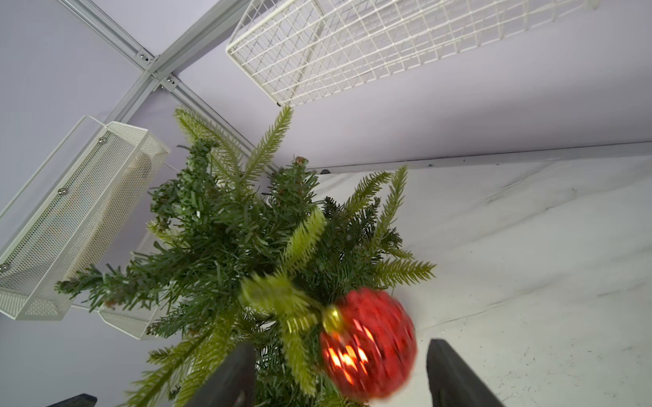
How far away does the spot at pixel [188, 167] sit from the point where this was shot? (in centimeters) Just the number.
18.9
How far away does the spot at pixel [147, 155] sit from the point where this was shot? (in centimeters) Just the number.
51.4
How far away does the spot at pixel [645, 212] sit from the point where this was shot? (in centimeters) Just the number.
30.9
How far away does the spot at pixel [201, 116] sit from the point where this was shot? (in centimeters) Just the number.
71.0
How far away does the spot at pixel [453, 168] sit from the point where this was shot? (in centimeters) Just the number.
49.7
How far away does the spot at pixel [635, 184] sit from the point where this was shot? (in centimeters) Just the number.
32.7
